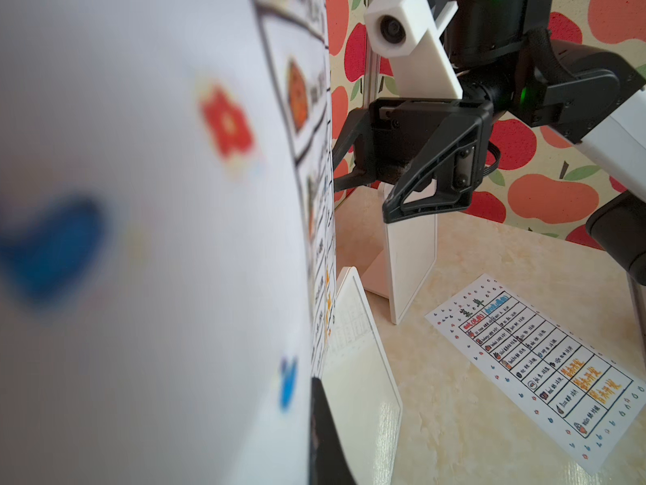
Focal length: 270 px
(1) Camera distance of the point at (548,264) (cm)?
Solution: 70.4
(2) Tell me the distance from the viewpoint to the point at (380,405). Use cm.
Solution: 37.7
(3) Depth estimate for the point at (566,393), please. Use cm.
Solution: 49.4
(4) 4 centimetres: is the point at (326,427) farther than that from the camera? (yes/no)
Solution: Yes
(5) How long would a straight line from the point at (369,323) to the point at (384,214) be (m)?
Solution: 0.175
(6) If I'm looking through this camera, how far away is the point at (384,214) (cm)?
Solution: 20.9
